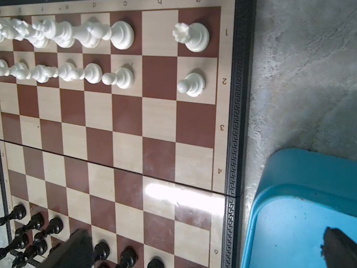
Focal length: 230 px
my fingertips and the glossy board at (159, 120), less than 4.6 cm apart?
nope
